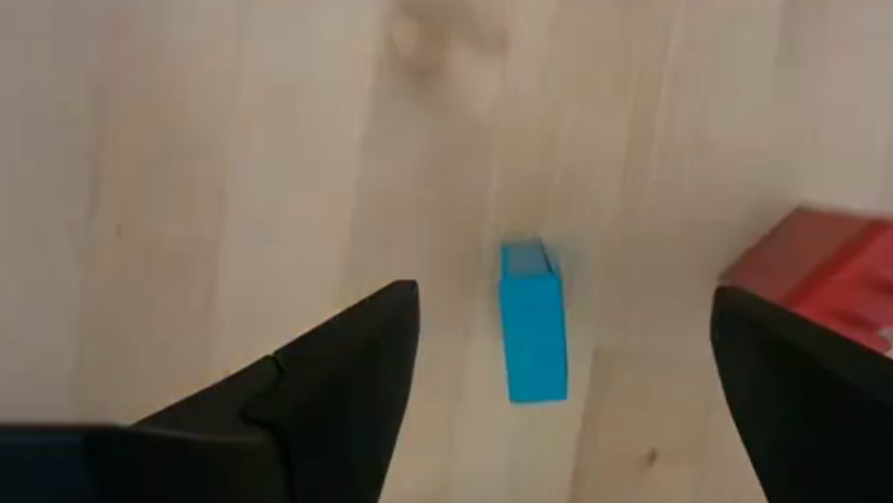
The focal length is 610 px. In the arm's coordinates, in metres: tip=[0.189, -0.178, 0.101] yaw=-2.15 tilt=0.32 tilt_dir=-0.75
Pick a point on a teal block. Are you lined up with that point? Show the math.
Teal block: pixel (531, 321)
Going straight down, the gripper lands at: (536, 270)
Error right in the picture: about -0.001 m
Error up in the picture: about -0.013 m
Picture right, in the arm's axes = (cos(yaw), sin(yaw)) = (cos(-2.15), sin(-2.15)) = (-0.547, -0.837)
Picture up, in the arm's axes = (-sin(yaw), cos(yaw)) = (0.837, -0.547)
Move = error right * picture right + error up * picture up = -0.001 * (-0.547, -0.837) + (-0.013) * (0.837, -0.547) = (-0.010, 0.008) m
Target = tip + move = (0.189, -0.178) + (-0.010, 0.008) = (0.179, -0.170) m
Distance to move = sqrt((-0.010)^2 + 0.008^2) = 0.013 m
Lined up (within 0.02 m)? 0.013 < 0.02, so yes
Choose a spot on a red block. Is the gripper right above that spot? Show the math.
Red block: pixel (839, 276)
Going straight down, the gripper lands at: (536, 270)
Error right in the picture: about 0.083 m
Error up in the picture: about -0.003 m
Picture right, in the arm's axes = (cos(yaw), sin(yaw)) = (cos(-2.15), sin(-2.15)) = (-0.547, -0.837)
Picture up, in the arm's axes = (-sin(yaw), cos(yaw)) = (0.837, -0.547)
Move = error right * picture right + error up * picture up = 0.083 * (-0.547, -0.837) + (-0.003) * (0.837, -0.547) = (-0.048, -0.068) m
Target = tip + move = (0.189, -0.178) + (-0.048, -0.068) = (0.141, -0.246) m
Distance to move = sqrt((-0.048)^2 + (-0.068)^2) = 0.083 m
Lined up (within 0.02 m)? 0.083 >= 0.02, so no
